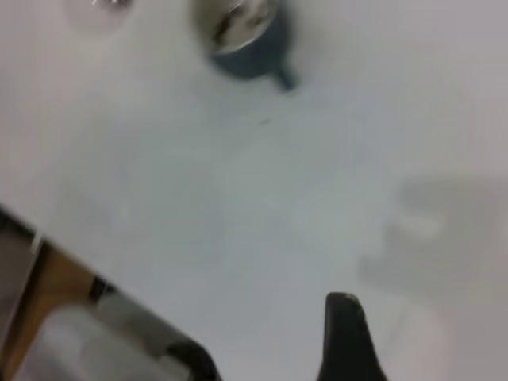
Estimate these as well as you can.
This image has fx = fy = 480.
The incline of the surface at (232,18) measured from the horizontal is 16°.
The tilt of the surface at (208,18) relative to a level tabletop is 22°.
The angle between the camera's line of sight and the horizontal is 76°.
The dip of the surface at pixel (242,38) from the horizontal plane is 44°.
